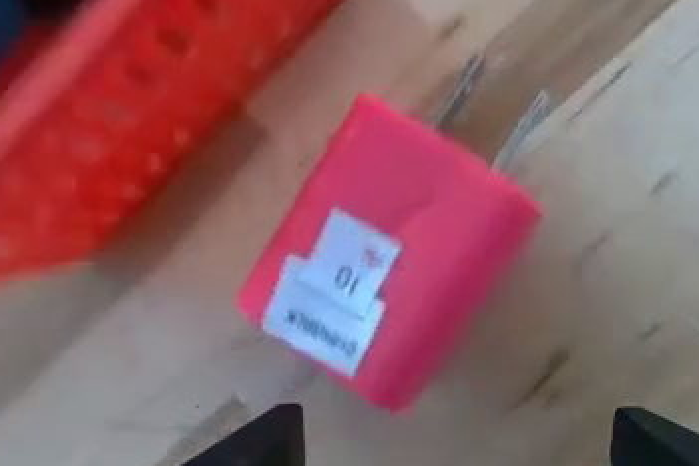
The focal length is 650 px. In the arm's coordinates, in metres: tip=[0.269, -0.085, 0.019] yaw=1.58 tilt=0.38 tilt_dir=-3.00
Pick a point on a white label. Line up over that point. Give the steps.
White label: at (331, 333)
Where the gripper would land: (452, 428)
Offset right in the image: about -0.017 m
Offset up in the image: about 0.017 m
Image right, in the arm's axes = (cos(yaw), sin(yaw)) = (cos(1.58), sin(1.58)) = (-0.009, 1.000)
Image up, in the arm's axes = (-sin(yaw), cos(yaw)) = (-1.000, -0.009)
Move = offset right * image right + offset up * image up = -0.017 * (-0.009, 1.000) + 0.017 * (-1.000, -0.009) = (-0.017, -0.017) m
New position = tip + move = (0.269, -0.085) + (-0.017, -0.017) = (0.252, -0.102) m
Distance to move = sqrt((-0.017)^2 + (-0.017)^2) = 0.024 m
Lined up to begin with (within 0.02 m)? 0.024 >= 0.02, so no
